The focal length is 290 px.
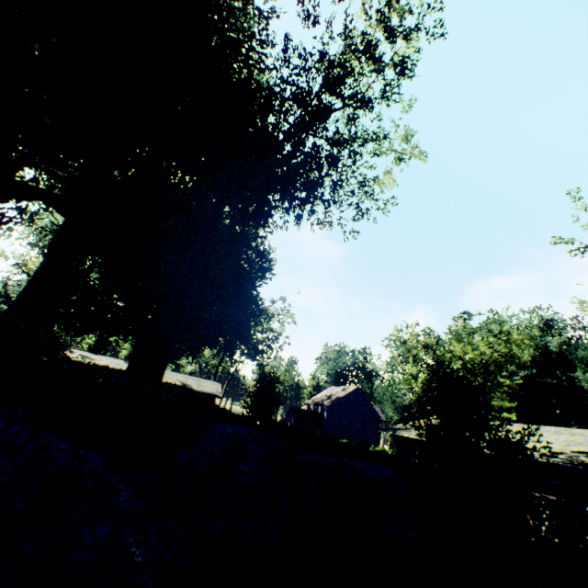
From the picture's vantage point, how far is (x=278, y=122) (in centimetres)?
1155

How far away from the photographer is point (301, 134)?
19.1m

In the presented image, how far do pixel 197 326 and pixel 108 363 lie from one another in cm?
1367

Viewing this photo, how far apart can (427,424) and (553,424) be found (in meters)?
81.0

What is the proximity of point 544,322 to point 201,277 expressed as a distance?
66.6m

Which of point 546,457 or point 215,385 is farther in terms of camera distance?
point 215,385

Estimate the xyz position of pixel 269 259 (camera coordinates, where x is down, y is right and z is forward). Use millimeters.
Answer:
(-3970, -2805, 33875)

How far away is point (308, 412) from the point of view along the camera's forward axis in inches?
1992

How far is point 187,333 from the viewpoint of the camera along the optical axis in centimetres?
4000

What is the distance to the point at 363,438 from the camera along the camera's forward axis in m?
50.7

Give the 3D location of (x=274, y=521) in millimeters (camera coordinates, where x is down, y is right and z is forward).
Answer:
(4713, -409, 6094)

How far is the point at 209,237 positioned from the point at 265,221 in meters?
12.5

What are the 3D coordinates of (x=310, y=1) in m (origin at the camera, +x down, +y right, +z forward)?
(-9.86, 0.54, 9.91)

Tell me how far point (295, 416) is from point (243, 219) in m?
35.8

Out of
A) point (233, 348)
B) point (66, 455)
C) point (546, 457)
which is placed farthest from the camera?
point (233, 348)

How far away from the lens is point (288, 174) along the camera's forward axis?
20359 millimetres

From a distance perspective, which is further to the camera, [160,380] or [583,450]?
[583,450]

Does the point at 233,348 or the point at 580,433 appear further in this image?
the point at 233,348

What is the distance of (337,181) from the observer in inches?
591

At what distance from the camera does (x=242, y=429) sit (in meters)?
7.86

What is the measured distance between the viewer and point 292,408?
165 feet

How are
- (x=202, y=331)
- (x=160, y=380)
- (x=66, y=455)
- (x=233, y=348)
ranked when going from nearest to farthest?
(x=66, y=455)
(x=160, y=380)
(x=233, y=348)
(x=202, y=331)

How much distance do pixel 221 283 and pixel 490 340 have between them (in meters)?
33.1
